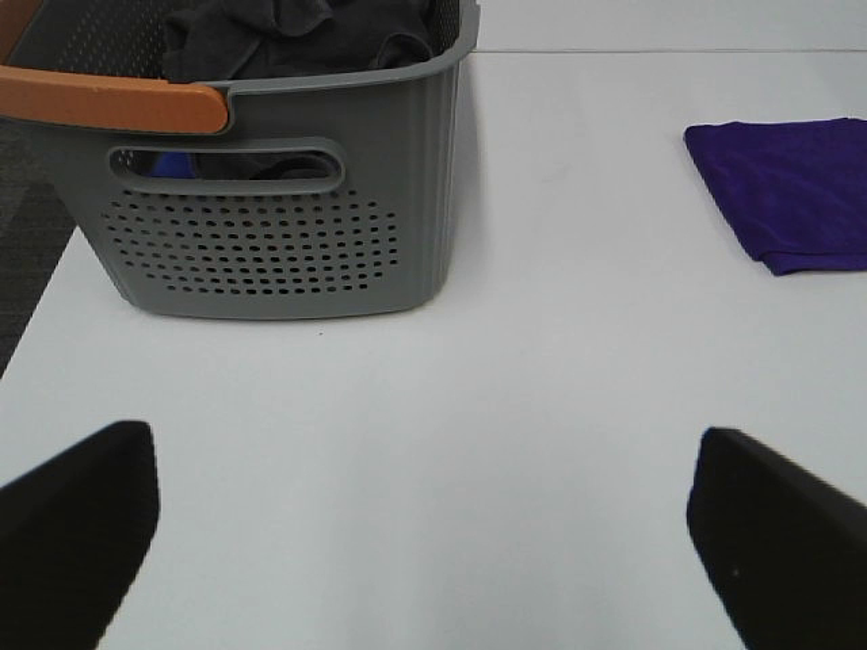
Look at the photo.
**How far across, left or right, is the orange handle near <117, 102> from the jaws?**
left by 14.0 centimeters

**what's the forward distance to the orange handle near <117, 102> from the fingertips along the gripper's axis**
21.9 centimeters

